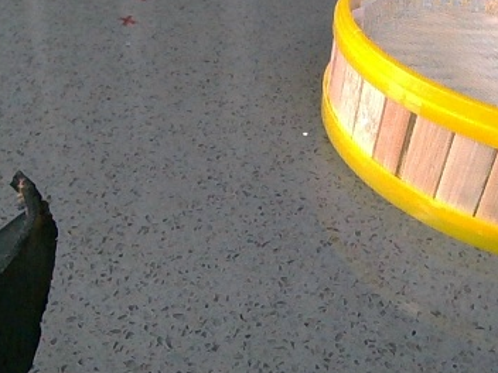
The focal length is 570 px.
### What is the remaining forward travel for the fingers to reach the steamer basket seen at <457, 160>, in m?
0.117

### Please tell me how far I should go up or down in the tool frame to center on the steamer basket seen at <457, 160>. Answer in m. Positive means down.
0.070

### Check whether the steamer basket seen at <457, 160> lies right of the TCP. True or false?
True.

